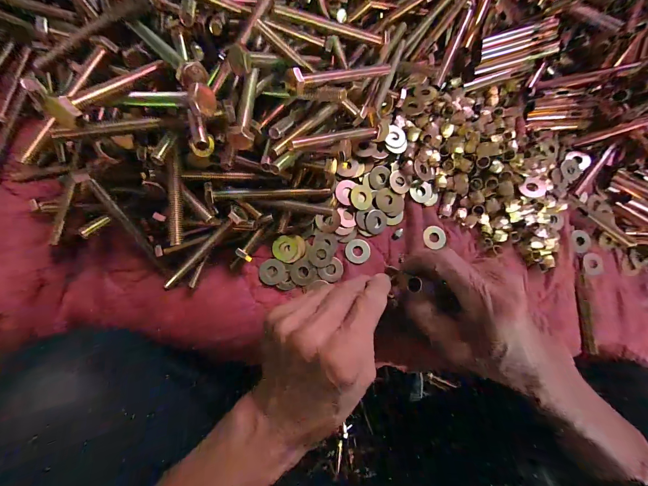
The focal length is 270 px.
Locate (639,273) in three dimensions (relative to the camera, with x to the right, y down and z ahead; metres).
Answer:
(0.353, 0.034, 0.306)

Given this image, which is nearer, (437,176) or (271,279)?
(271,279)

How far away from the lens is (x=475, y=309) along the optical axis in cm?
18.5

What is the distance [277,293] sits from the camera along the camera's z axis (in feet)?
0.865

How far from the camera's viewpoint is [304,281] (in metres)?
0.266

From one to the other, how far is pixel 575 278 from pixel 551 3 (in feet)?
0.950

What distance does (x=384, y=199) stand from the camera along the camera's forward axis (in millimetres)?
279

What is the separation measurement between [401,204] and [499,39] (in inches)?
8.39

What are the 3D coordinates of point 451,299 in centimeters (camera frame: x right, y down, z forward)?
(9.1, 4.0, 19.4)

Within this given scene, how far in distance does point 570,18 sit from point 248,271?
42.2 centimetres

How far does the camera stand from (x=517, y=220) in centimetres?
28.3

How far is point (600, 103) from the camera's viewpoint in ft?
1.008

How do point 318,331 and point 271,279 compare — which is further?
point 271,279

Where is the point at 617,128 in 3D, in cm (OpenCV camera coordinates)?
(32.8, -12.8, 30.5)

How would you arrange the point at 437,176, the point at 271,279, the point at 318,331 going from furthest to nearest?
the point at 437,176 → the point at 271,279 → the point at 318,331

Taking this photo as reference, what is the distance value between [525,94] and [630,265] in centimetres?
22.7

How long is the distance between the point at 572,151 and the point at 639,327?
0.694ft

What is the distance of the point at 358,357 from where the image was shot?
17.0cm

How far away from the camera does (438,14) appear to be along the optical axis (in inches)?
11.00

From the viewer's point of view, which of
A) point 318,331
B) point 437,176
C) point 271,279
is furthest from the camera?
point 437,176

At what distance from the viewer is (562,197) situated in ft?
0.977

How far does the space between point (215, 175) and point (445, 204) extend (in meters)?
0.227
